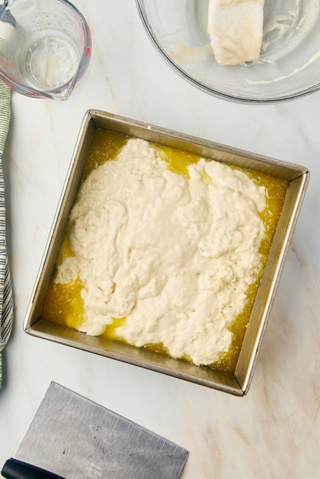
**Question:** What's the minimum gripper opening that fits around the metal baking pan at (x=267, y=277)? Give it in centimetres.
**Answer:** I'd put it at 22.5 cm.

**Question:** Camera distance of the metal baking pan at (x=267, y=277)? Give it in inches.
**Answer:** 24.2 in.

